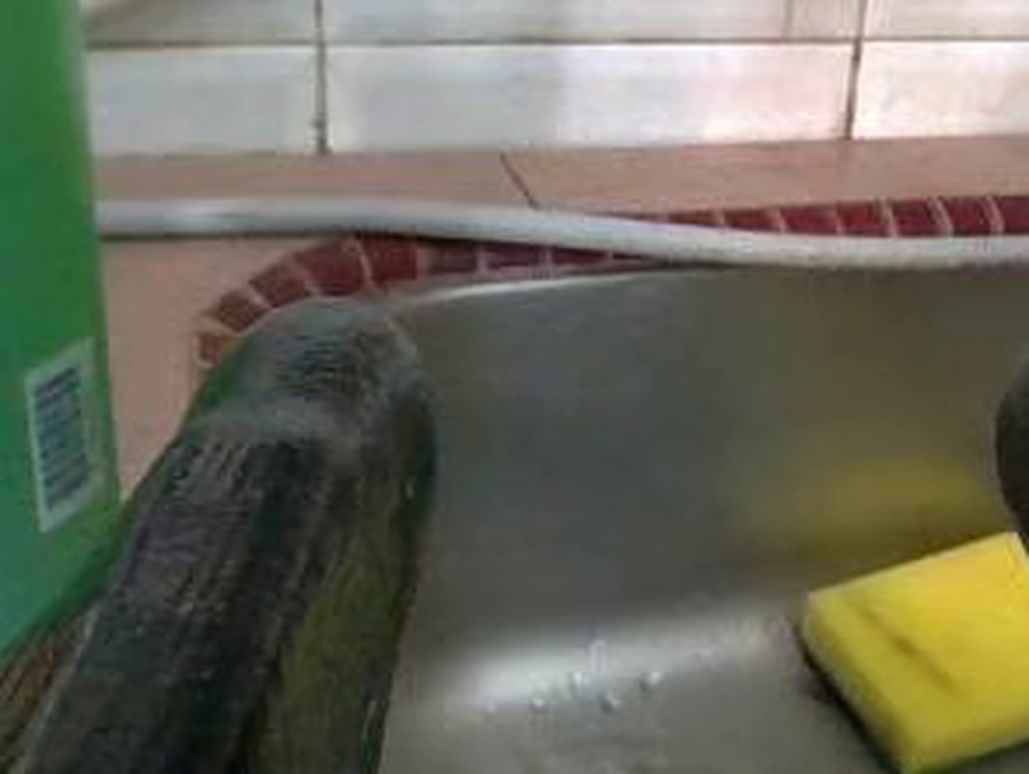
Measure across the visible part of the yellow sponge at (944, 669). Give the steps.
Real size ≈ 6.4 cm
Edges: (910, 564), (972, 754)
Apparent size = √((972 - 910)² + (754 - 564)²) = 200 px
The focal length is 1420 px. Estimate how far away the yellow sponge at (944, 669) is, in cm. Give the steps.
Distance = focal length × real size / apparent size = 1420 × 6.4 / 200 = 45.4 cm
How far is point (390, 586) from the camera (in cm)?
9.0
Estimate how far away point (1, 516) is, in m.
0.195
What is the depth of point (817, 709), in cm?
45.2
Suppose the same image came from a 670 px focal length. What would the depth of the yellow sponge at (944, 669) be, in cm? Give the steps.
Distance = focal length × real size / apparent size = 670 × 6.4 / 200 = 21.4 cm
